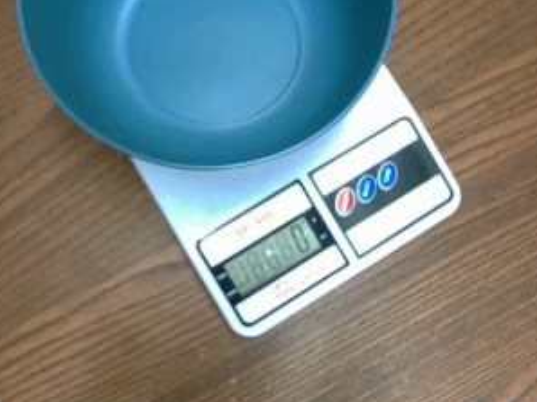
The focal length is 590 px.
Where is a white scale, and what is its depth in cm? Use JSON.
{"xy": [285, 222], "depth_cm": 32.5}
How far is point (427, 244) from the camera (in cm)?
34.7
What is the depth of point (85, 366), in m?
0.326
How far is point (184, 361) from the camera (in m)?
0.329
